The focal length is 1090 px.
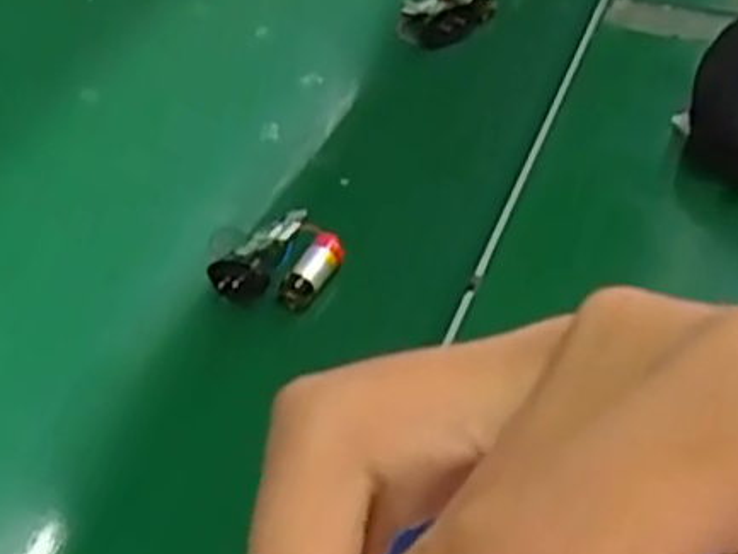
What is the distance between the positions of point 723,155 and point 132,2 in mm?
362

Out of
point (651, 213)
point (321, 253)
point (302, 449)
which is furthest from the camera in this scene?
point (651, 213)

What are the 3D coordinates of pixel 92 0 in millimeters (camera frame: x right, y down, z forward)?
(-173, -173, 672)

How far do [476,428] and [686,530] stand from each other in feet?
0.140

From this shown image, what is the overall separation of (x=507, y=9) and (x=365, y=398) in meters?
0.540

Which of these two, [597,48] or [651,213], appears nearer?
[651,213]

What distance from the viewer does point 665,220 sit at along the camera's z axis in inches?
22.76

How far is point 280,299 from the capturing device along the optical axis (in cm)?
48.5

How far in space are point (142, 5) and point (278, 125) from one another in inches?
6.43

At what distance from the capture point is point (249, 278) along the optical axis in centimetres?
47.3

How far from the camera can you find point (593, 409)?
5.25 inches

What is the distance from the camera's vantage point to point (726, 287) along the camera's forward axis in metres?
0.600

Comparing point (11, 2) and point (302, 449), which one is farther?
point (11, 2)

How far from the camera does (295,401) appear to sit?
0.515 ft

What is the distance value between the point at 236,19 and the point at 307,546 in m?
0.563

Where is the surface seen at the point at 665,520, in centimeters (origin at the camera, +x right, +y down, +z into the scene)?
(3.2, 2.7, 12.3)

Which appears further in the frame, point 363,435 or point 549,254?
point 549,254

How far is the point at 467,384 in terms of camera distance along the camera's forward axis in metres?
0.165

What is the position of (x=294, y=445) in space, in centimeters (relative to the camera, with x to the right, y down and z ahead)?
(-1.1, 2.4, 15.3)

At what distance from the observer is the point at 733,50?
0.569 metres

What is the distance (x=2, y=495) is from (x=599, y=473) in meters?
0.374

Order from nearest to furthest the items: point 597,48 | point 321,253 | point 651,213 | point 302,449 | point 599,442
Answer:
point 599,442 → point 302,449 → point 321,253 → point 651,213 → point 597,48

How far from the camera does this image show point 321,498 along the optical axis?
15.1 cm
